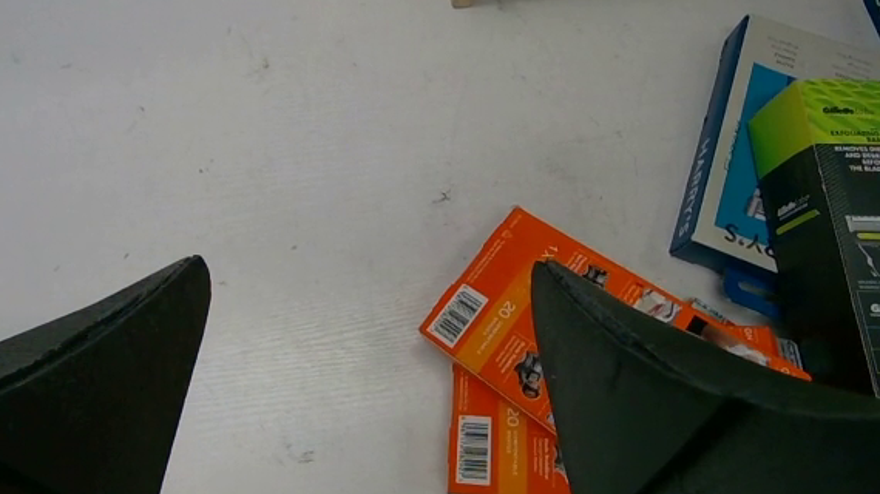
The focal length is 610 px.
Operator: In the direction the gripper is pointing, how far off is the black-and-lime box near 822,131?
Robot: 16.9 cm.
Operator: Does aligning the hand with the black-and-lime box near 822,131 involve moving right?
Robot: Yep.
